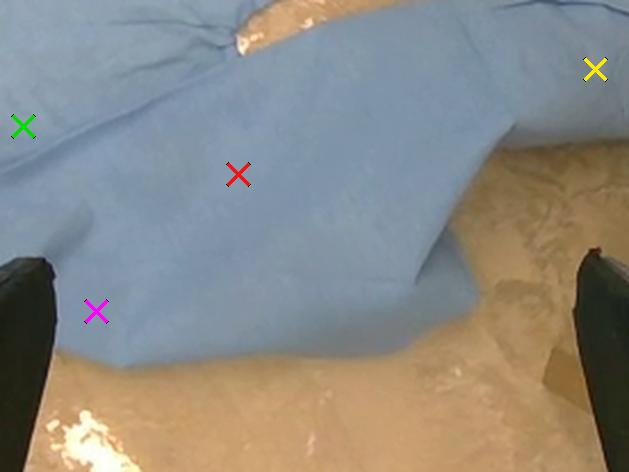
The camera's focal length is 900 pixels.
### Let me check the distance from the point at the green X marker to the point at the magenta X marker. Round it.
about 3 inches

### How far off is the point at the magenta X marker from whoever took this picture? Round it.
about 12 inches

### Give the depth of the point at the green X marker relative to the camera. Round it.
about 12 inches

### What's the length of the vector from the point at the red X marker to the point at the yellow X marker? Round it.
about 5 inches

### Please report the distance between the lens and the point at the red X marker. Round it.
about 13 inches

